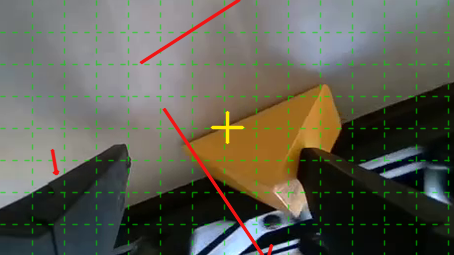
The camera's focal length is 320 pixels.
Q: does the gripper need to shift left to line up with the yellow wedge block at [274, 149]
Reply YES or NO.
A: NO
